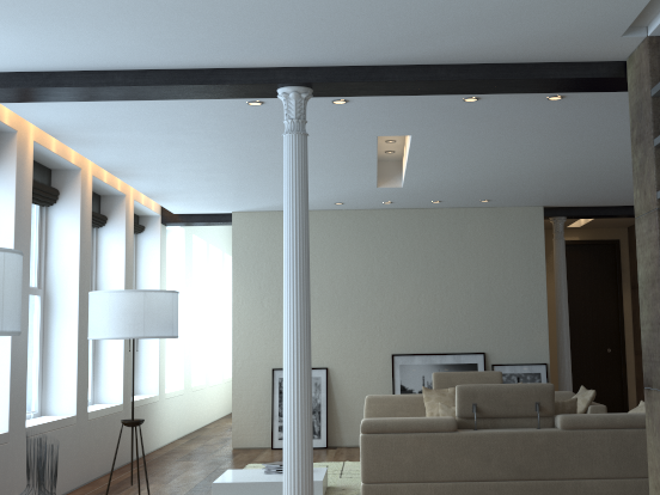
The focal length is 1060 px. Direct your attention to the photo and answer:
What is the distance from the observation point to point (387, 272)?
1360 centimetres

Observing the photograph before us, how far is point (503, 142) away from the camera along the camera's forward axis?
9158 millimetres

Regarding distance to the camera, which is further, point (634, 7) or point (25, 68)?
point (25, 68)

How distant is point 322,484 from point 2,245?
3.18 meters

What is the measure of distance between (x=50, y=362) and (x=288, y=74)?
4814mm

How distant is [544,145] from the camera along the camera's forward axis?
929 centimetres

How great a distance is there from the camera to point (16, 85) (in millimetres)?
6606

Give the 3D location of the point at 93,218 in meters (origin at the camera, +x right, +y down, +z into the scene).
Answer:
(-2.55, -0.32, 11.58)

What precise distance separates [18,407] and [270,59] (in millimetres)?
3794

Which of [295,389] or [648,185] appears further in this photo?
[295,389]

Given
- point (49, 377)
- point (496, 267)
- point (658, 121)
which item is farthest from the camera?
point (496, 267)

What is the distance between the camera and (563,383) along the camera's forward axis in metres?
13.8

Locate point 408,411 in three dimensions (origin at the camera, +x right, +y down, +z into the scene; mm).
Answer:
(870, 1811, 11799)

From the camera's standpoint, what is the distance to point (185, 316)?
15.9 m

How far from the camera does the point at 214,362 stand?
1948 cm

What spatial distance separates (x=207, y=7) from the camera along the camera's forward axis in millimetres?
5363

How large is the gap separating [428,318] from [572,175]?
10.7 feet

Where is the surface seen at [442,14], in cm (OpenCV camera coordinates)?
(59, -122, 550)

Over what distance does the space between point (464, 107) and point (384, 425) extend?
2553 millimetres

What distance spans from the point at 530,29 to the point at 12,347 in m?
4.80

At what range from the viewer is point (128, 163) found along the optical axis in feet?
32.8

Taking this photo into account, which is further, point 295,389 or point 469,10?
point 295,389

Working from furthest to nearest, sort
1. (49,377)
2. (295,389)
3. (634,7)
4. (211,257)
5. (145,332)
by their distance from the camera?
1. (211,257)
2. (49,377)
3. (145,332)
4. (295,389)
5. (634,7)
